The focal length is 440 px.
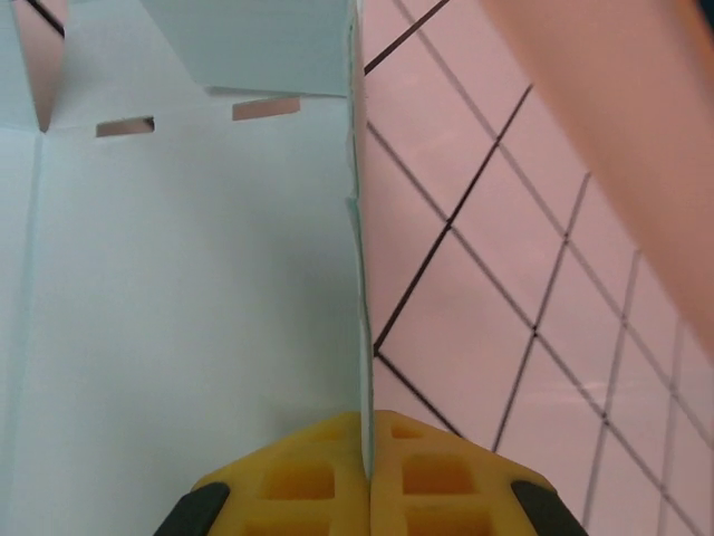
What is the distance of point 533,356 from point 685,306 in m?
0.297

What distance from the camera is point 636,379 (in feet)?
1.234

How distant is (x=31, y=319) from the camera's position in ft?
0.453

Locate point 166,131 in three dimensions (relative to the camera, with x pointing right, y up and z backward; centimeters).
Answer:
(-7.3, 5.5, -16.9)

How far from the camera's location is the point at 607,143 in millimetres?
411

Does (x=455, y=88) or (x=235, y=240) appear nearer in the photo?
(x=235, y=240)

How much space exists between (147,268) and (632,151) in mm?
432

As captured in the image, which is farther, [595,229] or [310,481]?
[595,229]

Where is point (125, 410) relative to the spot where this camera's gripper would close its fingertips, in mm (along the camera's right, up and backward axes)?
(-77, -10, -49)

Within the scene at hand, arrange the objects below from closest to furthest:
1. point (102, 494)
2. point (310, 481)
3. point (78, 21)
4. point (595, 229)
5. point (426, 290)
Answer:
point (310, 481)
point (102, 494)
point (78, 21)
point (426, 290)
point (595, 229)

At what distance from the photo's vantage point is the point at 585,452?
1.002 ft

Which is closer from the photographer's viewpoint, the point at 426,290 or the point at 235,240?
the point at 235,240

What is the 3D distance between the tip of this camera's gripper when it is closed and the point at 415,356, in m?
0.142

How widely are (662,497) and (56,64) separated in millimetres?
484

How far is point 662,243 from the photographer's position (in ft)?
1.466

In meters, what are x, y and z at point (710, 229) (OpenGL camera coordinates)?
(0.341, 0.042, -0.421)

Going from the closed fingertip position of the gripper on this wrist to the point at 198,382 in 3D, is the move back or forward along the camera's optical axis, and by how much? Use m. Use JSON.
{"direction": "forward", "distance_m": 0.056}

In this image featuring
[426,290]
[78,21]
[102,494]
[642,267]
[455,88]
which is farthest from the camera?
[642,267]

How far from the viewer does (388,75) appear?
271mm

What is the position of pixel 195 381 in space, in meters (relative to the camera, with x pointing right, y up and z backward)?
(-0.055, -0.037, -0.149)

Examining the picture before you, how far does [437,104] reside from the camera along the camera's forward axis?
29.4cm

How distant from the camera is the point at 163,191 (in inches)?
6.36

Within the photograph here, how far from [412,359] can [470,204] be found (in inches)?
4.62

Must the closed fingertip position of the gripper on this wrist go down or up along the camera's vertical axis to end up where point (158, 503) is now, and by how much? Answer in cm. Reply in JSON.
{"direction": "down", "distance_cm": 3.8}

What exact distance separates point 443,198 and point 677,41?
0.246 metres

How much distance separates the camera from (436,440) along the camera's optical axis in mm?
75
